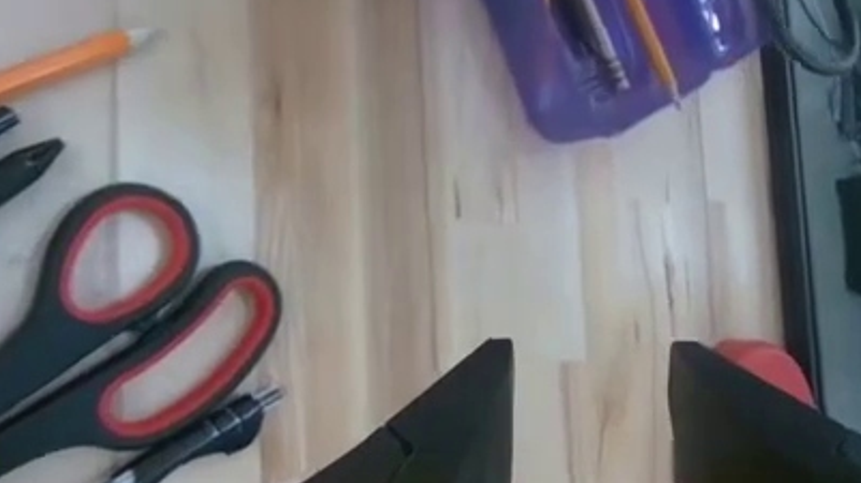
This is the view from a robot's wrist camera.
Prompt: Swinging the camera to the right, is the orange pencil near [3, 82] lost from view later or earlier than the middle of the current shot?
Response: earlier

Prompt: With columns numbered from the right edge, is the column shift that would bring the red-handled scissors near [50, 338] to the centre positive or negative?
Response: negative

Prompt: Which image direction, left or right, takes a centred tool away from the red-handled scissors near [50, 338]?
Response: right

Prompt: Sweeping your eyes across from the right edge, would the orange pencil near [3, 82] be seen before or after the midpoint?
Response: after

Prompt: A graduated filter darkens the photo progressively toward its bottom edge. Which of the orange pencil near [3, 82] or the red-handled scissors near [50, 338] gets darkened more?
Response: the red-handled scissors

